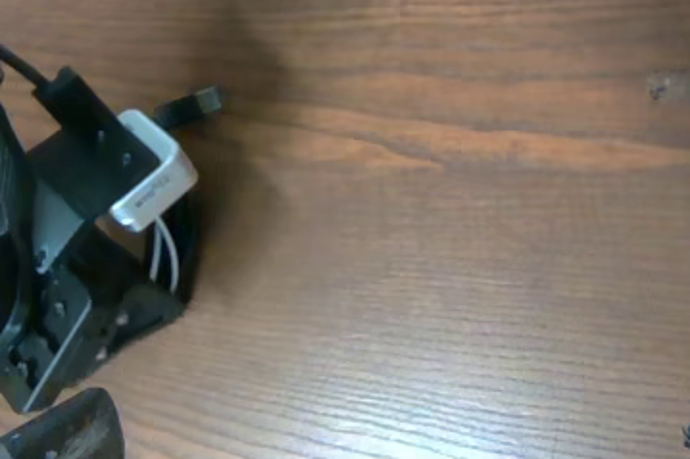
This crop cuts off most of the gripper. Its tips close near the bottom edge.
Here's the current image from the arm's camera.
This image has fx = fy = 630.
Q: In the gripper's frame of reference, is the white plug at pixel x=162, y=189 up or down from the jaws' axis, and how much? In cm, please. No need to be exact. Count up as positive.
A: -3
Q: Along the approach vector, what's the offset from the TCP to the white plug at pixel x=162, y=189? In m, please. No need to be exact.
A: 0.19
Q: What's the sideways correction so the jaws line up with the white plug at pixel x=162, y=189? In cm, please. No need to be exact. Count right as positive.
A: -11
